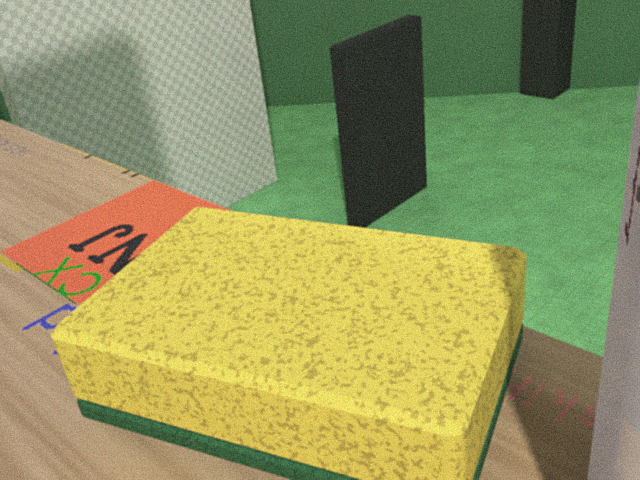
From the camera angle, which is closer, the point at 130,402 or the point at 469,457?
the point at 469,457

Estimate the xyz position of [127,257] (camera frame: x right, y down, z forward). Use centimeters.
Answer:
(-7.0, 0.6, 25.2)

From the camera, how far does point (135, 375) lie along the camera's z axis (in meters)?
0.160

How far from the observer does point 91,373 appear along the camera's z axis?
0.550 feet

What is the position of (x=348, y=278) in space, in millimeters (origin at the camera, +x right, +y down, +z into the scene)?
(7, 10, 172)

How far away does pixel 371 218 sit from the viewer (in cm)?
148.8

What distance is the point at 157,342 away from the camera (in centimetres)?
15.8

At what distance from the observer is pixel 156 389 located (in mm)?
159

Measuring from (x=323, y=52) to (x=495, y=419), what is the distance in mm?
2047

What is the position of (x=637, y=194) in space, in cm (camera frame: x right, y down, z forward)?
(4.1, -0.6, 8.8)

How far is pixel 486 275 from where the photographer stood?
0.546 ft

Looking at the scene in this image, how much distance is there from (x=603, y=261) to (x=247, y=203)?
0.802m

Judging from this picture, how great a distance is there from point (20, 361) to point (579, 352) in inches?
6.29

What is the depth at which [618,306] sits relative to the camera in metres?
0.099

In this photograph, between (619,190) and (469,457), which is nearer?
(469,457)

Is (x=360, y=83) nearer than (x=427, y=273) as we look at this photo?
No

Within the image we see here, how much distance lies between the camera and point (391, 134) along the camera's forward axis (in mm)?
1455

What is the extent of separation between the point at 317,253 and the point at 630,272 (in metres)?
0.100

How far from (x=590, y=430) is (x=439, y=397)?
4.9 cm

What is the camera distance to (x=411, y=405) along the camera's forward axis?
132 mm

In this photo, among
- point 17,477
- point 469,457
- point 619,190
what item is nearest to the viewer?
point 469,457

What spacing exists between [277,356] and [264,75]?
2106mm

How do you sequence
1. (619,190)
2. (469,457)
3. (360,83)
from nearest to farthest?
(469,457)
(360,83)
(619,190)
